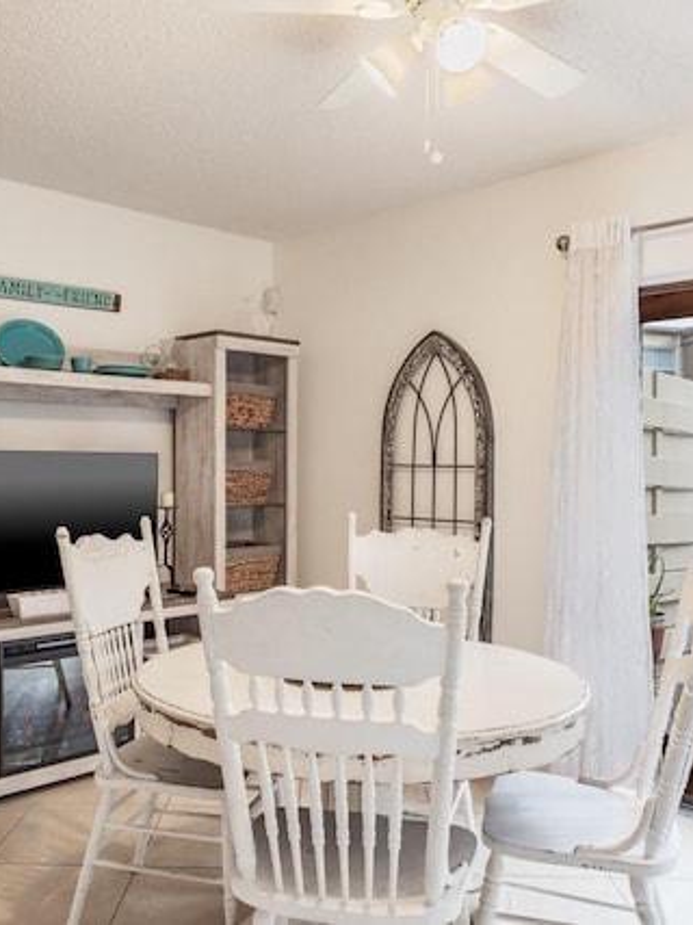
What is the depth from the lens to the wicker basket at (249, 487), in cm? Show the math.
Edge pixels: (225, 488), (273, 488)
Actual size across the line of sight: about 24.4 cm
Size in the image = 273 - 225 = 48 px
Focal length: about 880 px
Depth = focal length * actual size / size in the image = 880 * 24.4 / 48 = 447.3 cm
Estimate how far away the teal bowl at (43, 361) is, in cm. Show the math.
Edge pixels: (22, 361), (64, 363)
Actual size across the line of sight: about 17.8 cm
Size in the image = sqrt((64 - 22)^2 + (363 - 361)^2) = 42 px
Depth = focal length * actual size / size in the image = 880 * 17.8 / 42 = 373.0 cm
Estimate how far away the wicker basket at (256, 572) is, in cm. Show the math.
Edge pixels: (225, 569), (280, 569)
Actual size across the line of sight: about 28.2 cm
Size in the image = 280 - 225 = 55 px
Depth = focal length * actual size / size in the image = 880 * 28.2 / 55 = 451.2 cm
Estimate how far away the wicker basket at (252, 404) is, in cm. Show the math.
Edge pixels: (225, 406), (278, 406)
Actual size across the line of sight: about 27.3 cm
Size in the image = 278 - 225 = 53 px
Depth = focal length * actual size / size in the image = 880 * 27.3 / 53 = 453.3 cm
